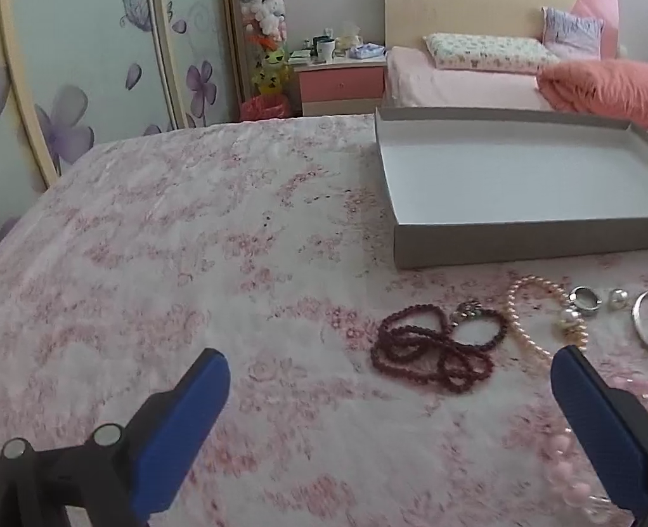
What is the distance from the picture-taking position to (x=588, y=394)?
0.252 ft

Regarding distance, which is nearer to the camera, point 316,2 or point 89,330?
point 89,330

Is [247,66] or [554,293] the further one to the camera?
[247,66]

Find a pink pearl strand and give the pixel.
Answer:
(533,319)

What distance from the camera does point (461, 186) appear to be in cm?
31.3

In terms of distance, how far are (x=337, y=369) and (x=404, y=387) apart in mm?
36

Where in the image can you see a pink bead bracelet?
(571, 472)

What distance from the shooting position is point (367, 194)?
1.049ft

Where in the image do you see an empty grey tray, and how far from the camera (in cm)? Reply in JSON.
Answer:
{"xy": [565, 237], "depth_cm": 22.2}

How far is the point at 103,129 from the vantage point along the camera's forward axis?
102.3 cm

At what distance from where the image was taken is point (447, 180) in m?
0.322

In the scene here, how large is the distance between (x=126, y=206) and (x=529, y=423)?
1.245 feet

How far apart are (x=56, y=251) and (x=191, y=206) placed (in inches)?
5.88

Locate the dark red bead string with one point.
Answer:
[432,351]

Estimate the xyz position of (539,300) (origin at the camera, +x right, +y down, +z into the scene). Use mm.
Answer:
(131, 25, 213)

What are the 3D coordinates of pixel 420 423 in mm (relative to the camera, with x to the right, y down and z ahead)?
(43, 77, 170)

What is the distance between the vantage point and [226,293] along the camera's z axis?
250 mm

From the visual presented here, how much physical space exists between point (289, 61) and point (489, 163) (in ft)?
5.912

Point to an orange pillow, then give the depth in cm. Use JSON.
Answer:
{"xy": [635, 97], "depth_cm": 87.4}

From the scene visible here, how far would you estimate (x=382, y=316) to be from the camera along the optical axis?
0.729 feet

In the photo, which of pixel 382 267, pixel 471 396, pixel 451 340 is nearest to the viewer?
pixel 471 396

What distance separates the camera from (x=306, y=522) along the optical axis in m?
0.140
